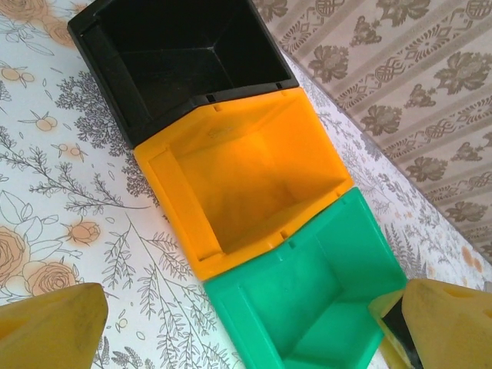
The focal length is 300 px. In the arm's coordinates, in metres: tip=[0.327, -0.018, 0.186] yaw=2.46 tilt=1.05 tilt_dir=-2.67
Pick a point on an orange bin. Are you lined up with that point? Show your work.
Orange bin: at (246, 177)
Spot straight below the gripper: (118, 318)
Error right in the picture ≈ 0.111 m
Error up in the picture ≈ 0.148 m
Picture right, in the arm's axes = (cos(yaw), sin(yaw)) = (cos(2.46), sin(2.46)) = (-0.777, 0.630)
Picture up, in the arm's axes = (-sin(yaw), cos(yaw)) = (-0.630, -0.777)
Move = error right × picture right + error up × picture up = 0.111 × (-0.777, 0.630) + 0.148 × (-0.630, -0.777) = (-0.179, -0.045) m
New position = tip + move = (0.327, -0.018) + (-0.179, -0.045) = (0.148, -0.063) m
Length of the move = √((-0.179)² + (-0.045)²) = 0.185 m
Lined up (within 0.02 m)? 0.185 ≥ 0.02, so no
